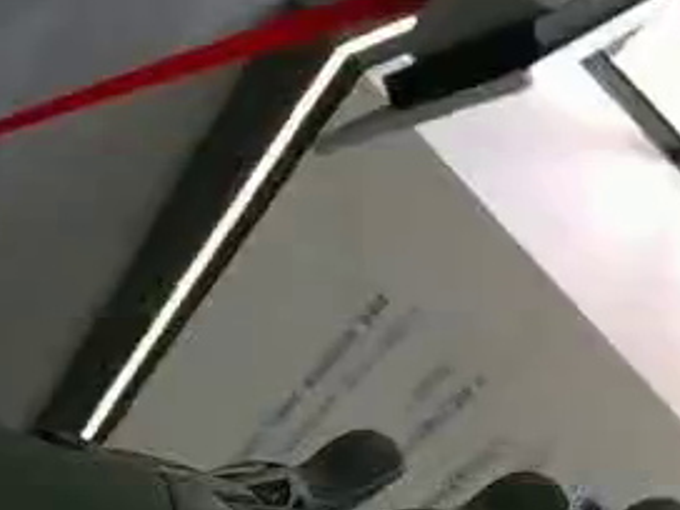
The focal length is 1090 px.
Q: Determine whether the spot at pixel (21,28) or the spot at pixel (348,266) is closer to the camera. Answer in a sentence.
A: Comparing the spot at pixel (21,28) and the spot at pixel (348,266), the smaller distance from the camera belongs to the spot at pixel (21,28).
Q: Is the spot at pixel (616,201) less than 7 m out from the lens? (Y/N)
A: Y.
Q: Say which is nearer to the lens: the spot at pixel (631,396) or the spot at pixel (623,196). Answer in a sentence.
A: The nearer to the camera, of the spot at pixel (631,396) and the spot at pixel (623,196), is the spot at pixel (631,396).
